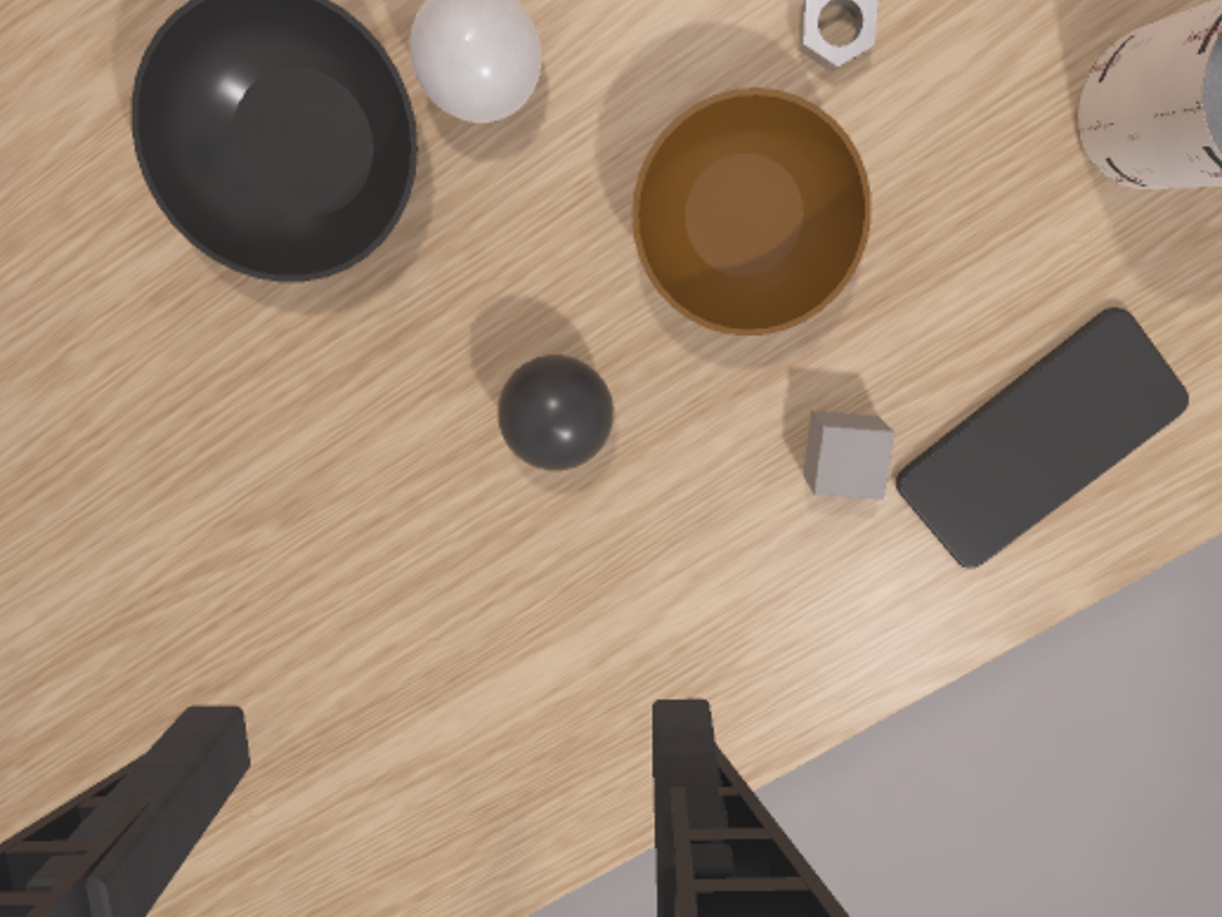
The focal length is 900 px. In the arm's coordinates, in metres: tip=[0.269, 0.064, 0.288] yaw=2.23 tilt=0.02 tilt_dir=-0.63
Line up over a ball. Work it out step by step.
Ball: pixel (556, 412)
Going straight down, the gripper lands at: (584, 391)
Gap right in the image ≈ -0.013 m
Gap up in the image ≈ -0.008 m
Image right, in the arm's axes = (cos(yaw), sin(yaw)) = (cos(2.23), sin(2.23)) = (-0.612, 0.790)
Image up, in the arm's axes = (-sin(yaw), cos(yaw)) = (-0.790, -0.612)
Move = gap right · image right + gap up · image up = -0.013 · (-0.612, 0.790) + (-0.008) · (-0.790, -0.612) = (0.014, -0.005) m
Target = tip + move = (0.269, 0.064) + (0.014, -0.005) = (0.283, 0.059) m
Length of the move = √(0.014² + (-0.005)²) = 0.015 m
Already lined up (within 0.02 m)? 0.015 < 0.02, so yes
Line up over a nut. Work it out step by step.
Nut: pixel (859, 12)
Going straight down, the gripper lands at: (584, 391)
Gap right in the image ≈ 0.126 m
Gap up in the image ≈ 0.167 m
Image right, in the arm's axes = (cos(yaw), sin(yaw)) = (cos(2.23), sin(2.23)) = (-0.612, 0.790)
Image up, in the arm's axes = (-sin(yaw), cos(yaw)) = (-0.790, -0.612)
Move = gap right · image right + gap up · image up = 0.126 · (-0.612, 0.790) + 0.167 · (-0.790, -0.612) = (-0.209, -0.003) m
Target = tip + move = (0.269, 0.064) + (-0.209, -0.003) = (0.060, 0.061) m
Length of the move = √((-0.209)² + (-0.003)²) = 0.209 m
Already lined up (within 0.02 m)? 0.209 ≥ 0.02, so no
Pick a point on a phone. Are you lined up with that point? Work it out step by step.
Phone: pixel (1043, 438)
Going straight down, the gripper lands at: (584, 391)
Gap right in the image ≈ 0.233 m
Gap up in the image ≈ -0.032 m
Image right, in the arm's axes = (cos(yaw), sin(yaw)) = (cos(2.23), sin(2.23)) = (-0.612, 0.790)
Image up, in the arm's axes = (-sin(yaw), cos(yaw)) = (-0.790, -0.612)
Move = gap right · image right + gap up · image up = 0.233 · (-0.612, 0.790) + (-0.032) · (-0.790, -0.612) = (-0.117, 0.204) m
Target = tip + move = (0.269, 0.064) + (-0.117, 0.204) = (0.152, 0.268) m
Length of the move = √((-0.117)² + 0.204²) = 0.235 m
Lined up (within 0.02 m)? 0.235 ≥ 0.02, so no
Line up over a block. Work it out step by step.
Block: pixel (847, 454)
Going straight down, the gripper lands at: (584, 391)
Gap right in the image ≈ 0.125 m
Gap up in the image ≈ -0.034 m
Image right, in the arm's axes = (cos(yaw), sin(yaw)) = (cos(2.23), sin(2.23)) = (-0.612, 0.790)
Image up, in the arm's axes = (-sin(yaw), cos(yaw)) = (-0.790, -0.612)
Move = gap right · image right + gap up · image up = 0.125 · (-0.612, 0.790) + (-0.034) · (-0.790, -0.612) = (-0.050, 0.120) m
Target = tip + move = (0.269, 0.064) + (-0.050, 0.120) = (0.219, 0.184) m
Length of the move = √((-0.050)² + 0.120²) = 0.130 m
Already lined up (within 0.02 m)? 0.130 ≥ 0.02, so no
